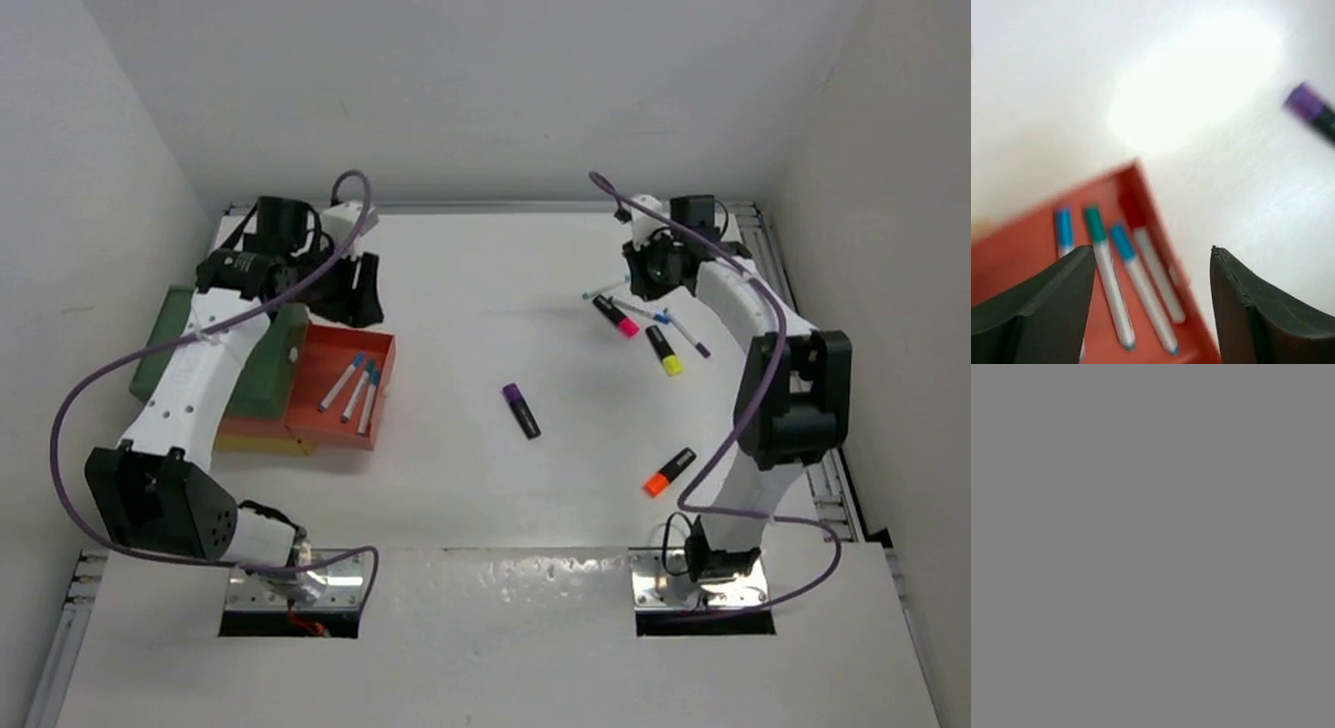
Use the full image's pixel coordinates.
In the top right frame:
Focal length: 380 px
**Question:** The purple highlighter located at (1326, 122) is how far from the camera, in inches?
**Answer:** Roughly 15.1 inches

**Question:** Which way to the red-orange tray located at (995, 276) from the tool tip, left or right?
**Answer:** Left

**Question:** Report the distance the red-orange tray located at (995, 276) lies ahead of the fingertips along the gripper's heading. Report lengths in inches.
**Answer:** Roughly 2.4 inches

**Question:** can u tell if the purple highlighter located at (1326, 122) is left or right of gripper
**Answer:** Right

